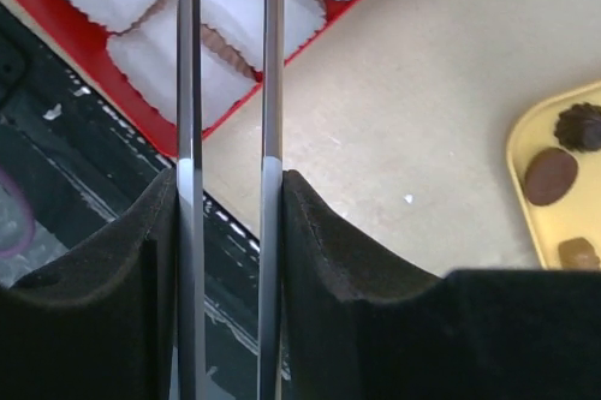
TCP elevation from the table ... 19.1cm
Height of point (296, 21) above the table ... 1.8cm
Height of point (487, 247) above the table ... 0.0cm
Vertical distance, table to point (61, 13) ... 2.3cm
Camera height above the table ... 32.8cm
